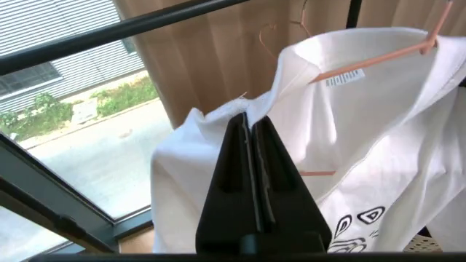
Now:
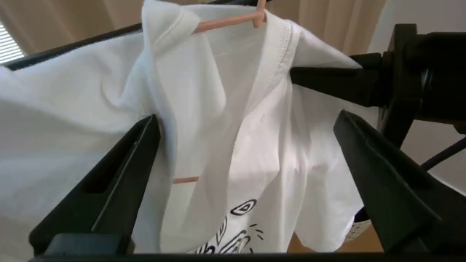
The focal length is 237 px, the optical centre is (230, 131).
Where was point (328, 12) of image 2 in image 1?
out of view
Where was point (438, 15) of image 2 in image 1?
out of view
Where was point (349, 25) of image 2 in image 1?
out of view
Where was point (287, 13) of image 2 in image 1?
out of view
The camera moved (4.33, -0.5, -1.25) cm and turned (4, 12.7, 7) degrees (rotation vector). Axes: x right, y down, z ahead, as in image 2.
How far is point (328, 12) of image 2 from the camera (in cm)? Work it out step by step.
Same point in image 1: out of view, so can't triangulate
Depth by eye ~ 88.0 cm
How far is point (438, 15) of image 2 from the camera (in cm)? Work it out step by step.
Same point in image 1: out of view, so can't triangulate
Depth by eye ~ 109.9 cm
